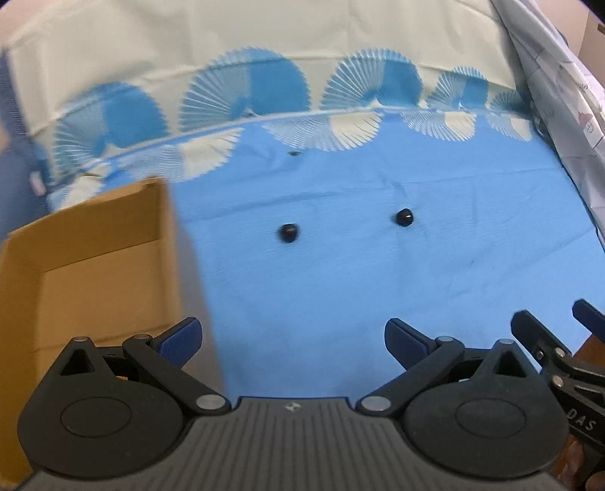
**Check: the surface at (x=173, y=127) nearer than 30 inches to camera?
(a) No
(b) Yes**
b

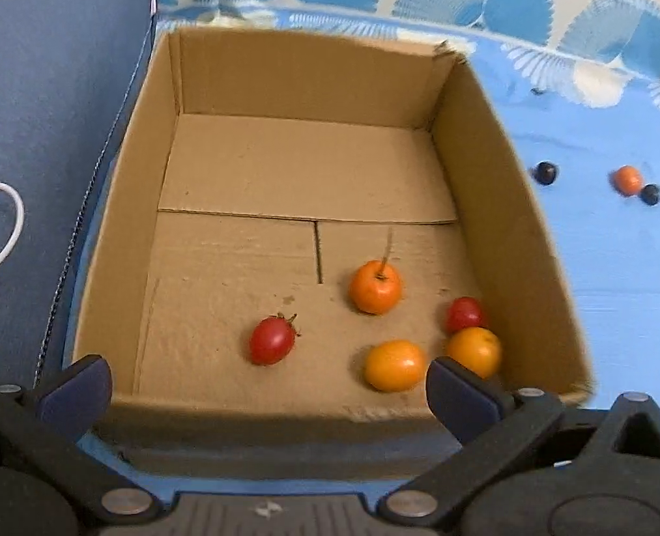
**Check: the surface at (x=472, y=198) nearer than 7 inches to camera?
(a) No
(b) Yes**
a

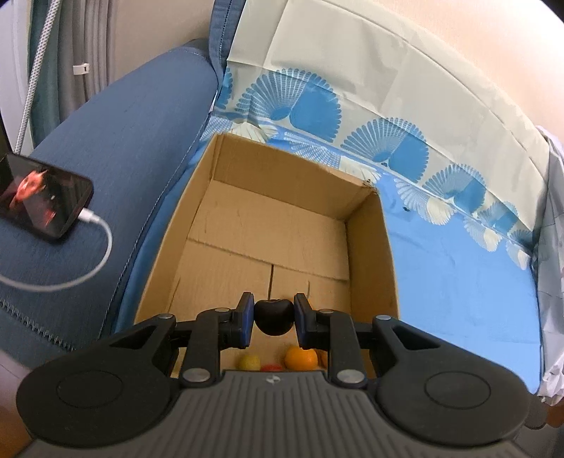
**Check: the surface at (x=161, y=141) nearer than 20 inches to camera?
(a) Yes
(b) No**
a

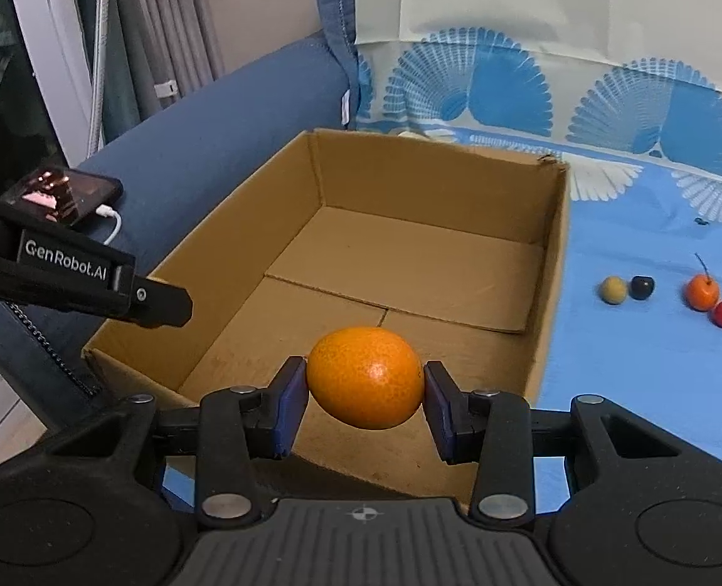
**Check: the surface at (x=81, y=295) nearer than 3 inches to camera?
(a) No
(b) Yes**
a

